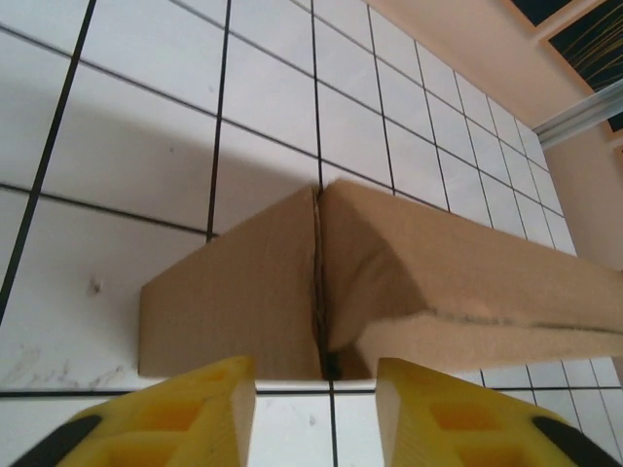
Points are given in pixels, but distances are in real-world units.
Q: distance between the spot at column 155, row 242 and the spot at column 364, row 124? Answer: approx. 27.3 centimetres
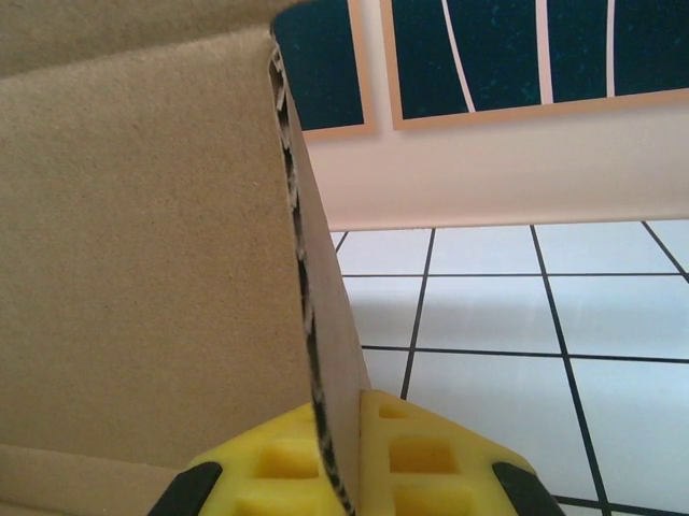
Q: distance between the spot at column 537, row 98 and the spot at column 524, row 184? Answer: approx. 8.7 centimetres
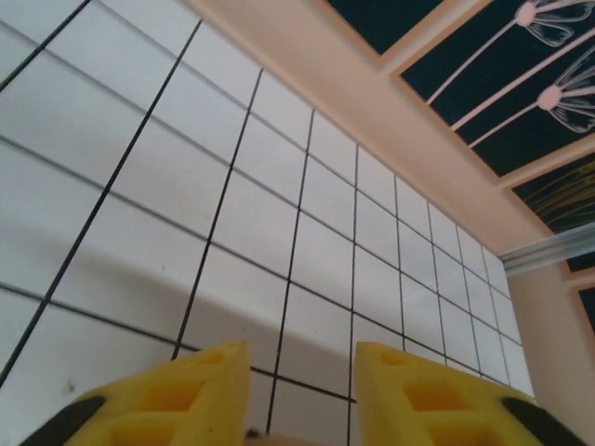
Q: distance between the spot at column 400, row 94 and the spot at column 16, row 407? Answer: approx. 58.4 centimetres
